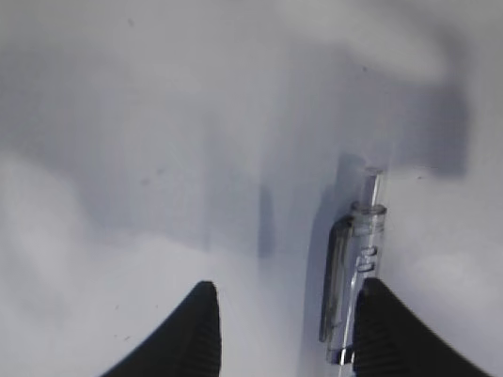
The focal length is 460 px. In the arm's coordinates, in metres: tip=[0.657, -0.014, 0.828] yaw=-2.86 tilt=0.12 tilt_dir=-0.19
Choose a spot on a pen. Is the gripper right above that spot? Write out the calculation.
Pen: pixel (357, 233)
Where the gripper would land: (291, 244)
Offset right in the image ~ 0.020 m
Offset up in the image ~ 0.008 m
Image right, in the arm's axes = (cos(yaw), sin(yaw)) = (cos(-2.86), sin(-2.86)) = (-0.961, -0.278)
Image up, in the arm's axes = (-sin(yaw), cos(yaw)) = (0.278, -0.961)
Move = offset right * image right + offset up * image up = 0.020 * (-0.961, -0.278) + 0.008 * (0.278, -0.961) = (-0.017, -0.013) m
New position = tip + move = (0.657, -0.014) + (-0.017, -0.013) = (0.640, -0.027) m
Distance to move = sqrt((-0.017)**2 + (-0.013)**2) = 0.021 m
Lined up (within 0.02 m)? 0.021 >= 0.02, so no
